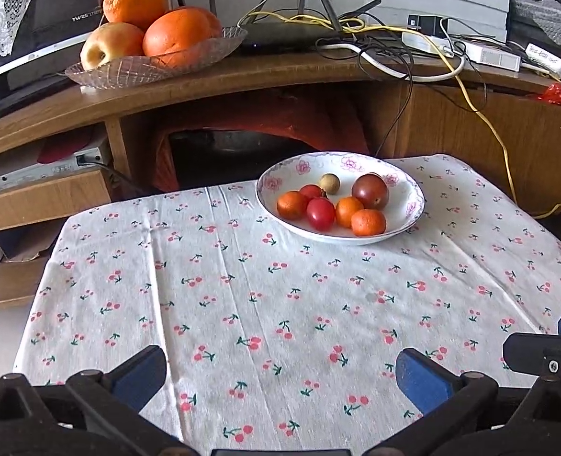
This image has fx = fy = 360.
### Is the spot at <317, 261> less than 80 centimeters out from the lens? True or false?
true

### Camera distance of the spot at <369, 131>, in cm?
65.4 centimeters

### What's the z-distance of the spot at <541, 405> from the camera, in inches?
2.5 inches

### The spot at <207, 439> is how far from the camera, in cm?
19.1 centimeters

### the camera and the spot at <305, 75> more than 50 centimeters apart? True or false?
false

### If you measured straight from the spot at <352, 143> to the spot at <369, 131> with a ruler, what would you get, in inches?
3.3 inches

